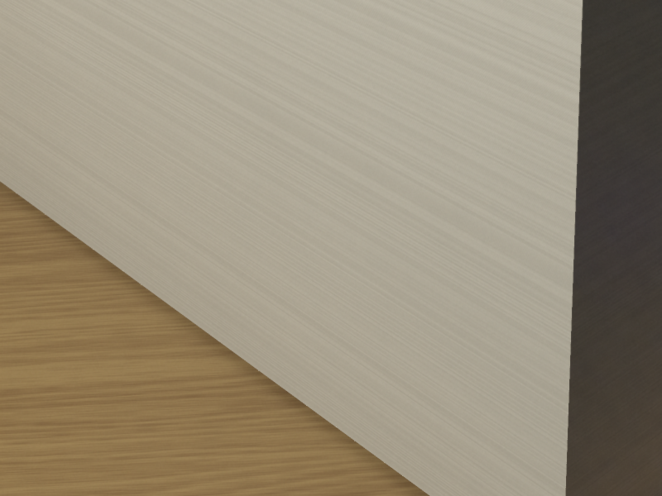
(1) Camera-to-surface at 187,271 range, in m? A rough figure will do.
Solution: 0.46 meters.
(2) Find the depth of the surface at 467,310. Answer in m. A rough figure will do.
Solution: 0.35 meters.
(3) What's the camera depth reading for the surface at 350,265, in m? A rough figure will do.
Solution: 0.38 meters.
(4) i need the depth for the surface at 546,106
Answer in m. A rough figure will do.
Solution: 0.30 meters.
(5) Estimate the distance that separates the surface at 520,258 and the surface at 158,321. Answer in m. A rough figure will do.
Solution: 0.17 meters.
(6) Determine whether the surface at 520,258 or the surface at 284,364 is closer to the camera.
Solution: The surface at 520,258.
